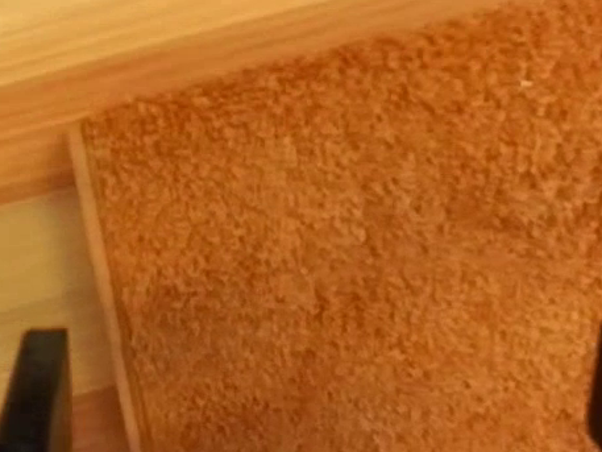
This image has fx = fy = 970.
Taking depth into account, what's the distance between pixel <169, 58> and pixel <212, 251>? Close to 5 centimeters.
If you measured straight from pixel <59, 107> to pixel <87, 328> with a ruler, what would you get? Close to 6 centimeters.
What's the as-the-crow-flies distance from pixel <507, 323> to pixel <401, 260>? Straight line: 4 centimeters.
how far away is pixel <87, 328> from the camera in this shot 27 centimeters, roughly.
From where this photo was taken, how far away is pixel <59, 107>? Roughly 25 centimeters.
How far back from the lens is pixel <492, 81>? Pixel <492, 81> sits about 26 centimeters away.
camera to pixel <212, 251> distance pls I'd estimate 26 centimeters.
